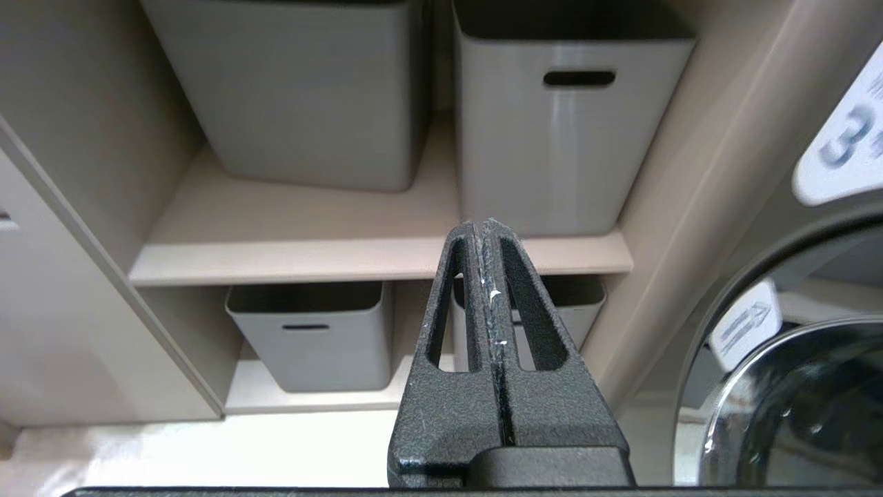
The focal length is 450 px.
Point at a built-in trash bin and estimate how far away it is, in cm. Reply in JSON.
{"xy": [317, 325], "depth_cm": 73.8}
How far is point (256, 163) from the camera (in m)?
0.726
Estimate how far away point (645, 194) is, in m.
0.599
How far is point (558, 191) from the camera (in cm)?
59.9
